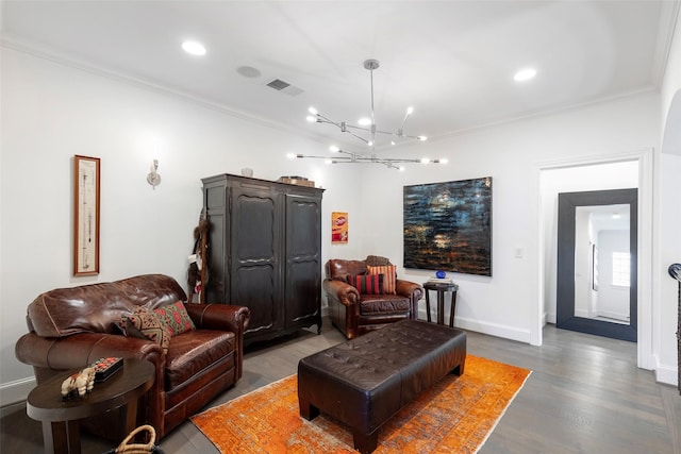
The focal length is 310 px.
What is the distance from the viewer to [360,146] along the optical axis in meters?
5.48

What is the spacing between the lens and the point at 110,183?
2.99 meters

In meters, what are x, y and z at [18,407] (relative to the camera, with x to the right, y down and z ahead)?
(-2.52, 1.42, 2.47)

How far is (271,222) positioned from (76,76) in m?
2.22

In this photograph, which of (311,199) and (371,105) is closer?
(371,105)

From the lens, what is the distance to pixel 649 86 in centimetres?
312

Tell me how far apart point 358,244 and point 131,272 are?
3.51m

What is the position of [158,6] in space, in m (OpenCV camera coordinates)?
(-1.24, -1.49, 2.14)

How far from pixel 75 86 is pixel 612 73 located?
490 centimetres

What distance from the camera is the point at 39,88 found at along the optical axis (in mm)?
2629

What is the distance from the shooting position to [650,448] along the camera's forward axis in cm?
205

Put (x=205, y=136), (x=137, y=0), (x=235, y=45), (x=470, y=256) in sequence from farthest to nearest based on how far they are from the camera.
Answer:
(x=470, y=256) → (x=205, y=136) → (x=235, y=45) → (x=137, y=0)

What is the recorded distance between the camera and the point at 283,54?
2678mm

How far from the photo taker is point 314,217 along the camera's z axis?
14.1ft

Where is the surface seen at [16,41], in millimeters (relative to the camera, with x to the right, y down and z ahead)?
(-2556, -1461, 2484)

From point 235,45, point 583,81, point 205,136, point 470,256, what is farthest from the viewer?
point 470,256

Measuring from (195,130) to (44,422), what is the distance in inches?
115

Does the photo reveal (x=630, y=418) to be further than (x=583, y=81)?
No

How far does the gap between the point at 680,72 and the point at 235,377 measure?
3.88 metres

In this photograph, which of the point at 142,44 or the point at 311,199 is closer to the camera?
the point at 142,44

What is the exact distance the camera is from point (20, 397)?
2549 mm

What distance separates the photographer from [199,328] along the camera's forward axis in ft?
9.58

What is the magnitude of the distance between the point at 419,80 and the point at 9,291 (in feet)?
13.1
